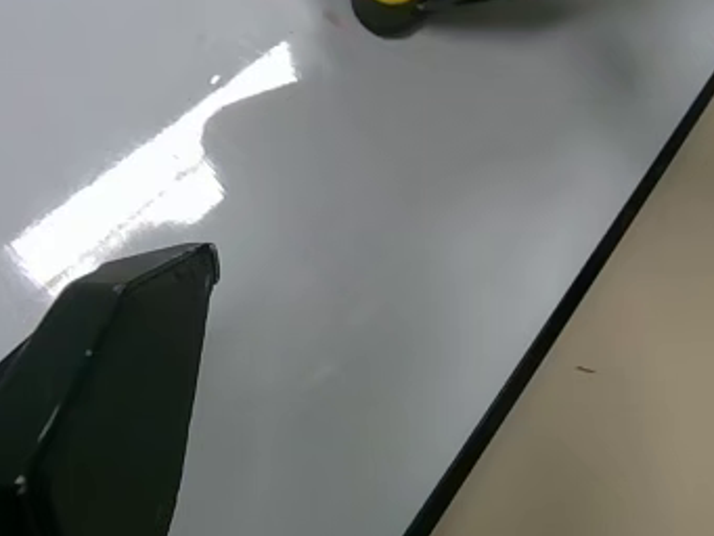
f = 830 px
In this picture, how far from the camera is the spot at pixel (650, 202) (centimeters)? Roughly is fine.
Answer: about 23cm
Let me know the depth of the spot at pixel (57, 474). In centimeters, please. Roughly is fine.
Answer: about 6cm
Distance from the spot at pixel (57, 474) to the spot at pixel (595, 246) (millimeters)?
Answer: about 173mm
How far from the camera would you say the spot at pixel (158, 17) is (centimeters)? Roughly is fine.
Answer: about 18cm
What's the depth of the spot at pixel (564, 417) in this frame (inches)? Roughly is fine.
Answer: about 7in
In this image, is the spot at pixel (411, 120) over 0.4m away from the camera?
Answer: nope
